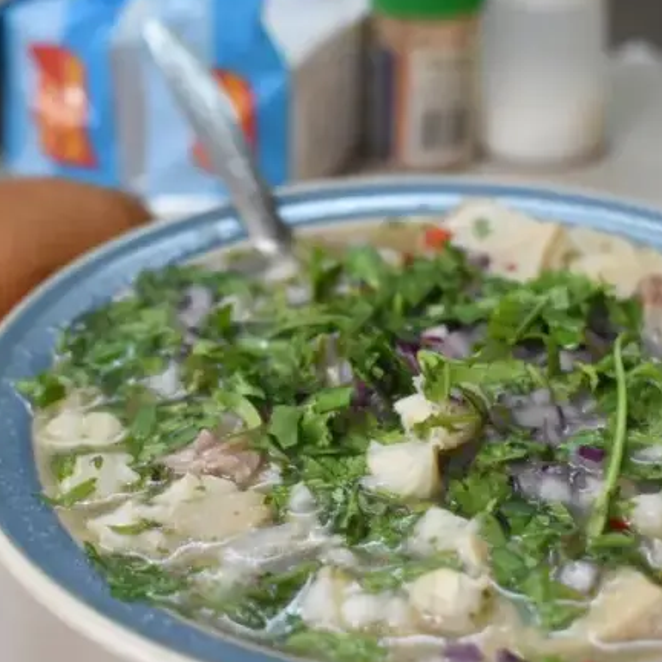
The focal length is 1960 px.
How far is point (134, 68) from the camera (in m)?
0.72
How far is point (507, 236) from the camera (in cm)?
61.8
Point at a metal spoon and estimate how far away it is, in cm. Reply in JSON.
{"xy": [221, 138], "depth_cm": 64.9}
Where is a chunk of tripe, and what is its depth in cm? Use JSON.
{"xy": [209, 507], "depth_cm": 49.9}
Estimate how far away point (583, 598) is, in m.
0.47
